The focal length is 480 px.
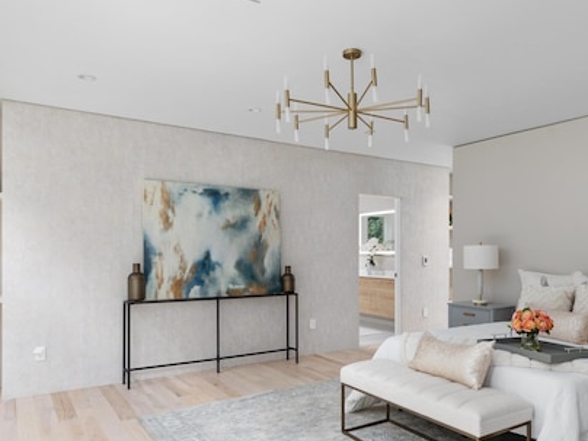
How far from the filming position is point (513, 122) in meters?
4.73

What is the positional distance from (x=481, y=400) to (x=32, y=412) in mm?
3436

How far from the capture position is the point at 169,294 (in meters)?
4.88

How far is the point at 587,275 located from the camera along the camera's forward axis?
4.22m

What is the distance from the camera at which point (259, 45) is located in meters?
3.13

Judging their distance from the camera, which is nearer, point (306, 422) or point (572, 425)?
point (572, 425)

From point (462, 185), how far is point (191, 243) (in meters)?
3.19

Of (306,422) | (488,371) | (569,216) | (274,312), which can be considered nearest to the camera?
(488,371)

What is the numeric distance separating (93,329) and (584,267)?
4643 millimetres

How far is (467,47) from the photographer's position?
3045mm

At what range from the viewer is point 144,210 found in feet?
16.2

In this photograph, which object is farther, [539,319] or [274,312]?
[274,312]

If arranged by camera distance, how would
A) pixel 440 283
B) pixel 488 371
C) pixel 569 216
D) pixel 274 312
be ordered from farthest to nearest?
pixel 440 283
pixel 274 312
pixel 569 216
pixel 488 371

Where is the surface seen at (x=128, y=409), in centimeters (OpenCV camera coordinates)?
(-132, 153, 395)

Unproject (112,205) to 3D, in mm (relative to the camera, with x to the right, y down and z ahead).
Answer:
(-1704, -125, 4820)

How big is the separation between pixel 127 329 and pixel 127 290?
1.28ft

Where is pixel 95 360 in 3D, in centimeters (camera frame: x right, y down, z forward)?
(-185, 132, 467)

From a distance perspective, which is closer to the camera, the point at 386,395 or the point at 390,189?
the point at 386,395

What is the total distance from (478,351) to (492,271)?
2.83 metres

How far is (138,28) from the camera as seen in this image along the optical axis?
9.75 feet

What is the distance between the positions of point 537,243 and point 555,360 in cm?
240

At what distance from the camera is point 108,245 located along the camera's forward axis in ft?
15.7

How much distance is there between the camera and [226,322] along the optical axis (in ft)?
17.4
